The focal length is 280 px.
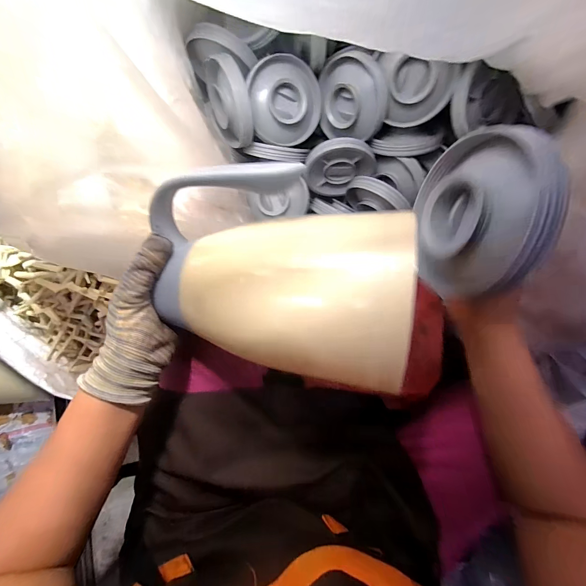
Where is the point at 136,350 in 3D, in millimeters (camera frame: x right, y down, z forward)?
(-133, 49, 241)

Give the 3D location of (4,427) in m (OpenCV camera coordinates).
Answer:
(-0.581, 0.271, 0.569)

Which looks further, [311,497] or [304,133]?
[304,133]

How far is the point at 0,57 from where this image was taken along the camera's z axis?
0.720 feet

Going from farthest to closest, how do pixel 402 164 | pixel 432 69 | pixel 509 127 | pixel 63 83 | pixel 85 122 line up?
pixel 402 164
pixel 432 69
pixel 85 122
pixel 63 83
pixel 509 127

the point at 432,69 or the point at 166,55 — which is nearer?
the point at 166,55

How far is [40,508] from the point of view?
0.228 meters

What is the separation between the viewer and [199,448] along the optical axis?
1.089ft

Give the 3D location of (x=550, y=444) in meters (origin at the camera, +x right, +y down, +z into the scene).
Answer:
(0.241, 0.142, 0.265)

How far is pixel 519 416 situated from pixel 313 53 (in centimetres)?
58.1

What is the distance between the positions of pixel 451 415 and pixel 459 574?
0.370 m

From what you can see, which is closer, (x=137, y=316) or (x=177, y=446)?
(x=137, y=316)

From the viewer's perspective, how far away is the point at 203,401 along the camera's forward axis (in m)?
0.336

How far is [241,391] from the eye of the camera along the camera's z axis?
363mm

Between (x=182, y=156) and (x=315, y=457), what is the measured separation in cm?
47.2

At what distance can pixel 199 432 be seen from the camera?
33.2 centimetres

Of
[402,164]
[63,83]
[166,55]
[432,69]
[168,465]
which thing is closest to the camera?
[63,83]

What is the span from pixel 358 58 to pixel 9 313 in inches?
25.32

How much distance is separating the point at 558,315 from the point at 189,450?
1.418 feet

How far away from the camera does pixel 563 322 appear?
0.295 m

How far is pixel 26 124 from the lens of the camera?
244 mm

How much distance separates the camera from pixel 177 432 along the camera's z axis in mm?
333

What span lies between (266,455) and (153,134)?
1.471ft
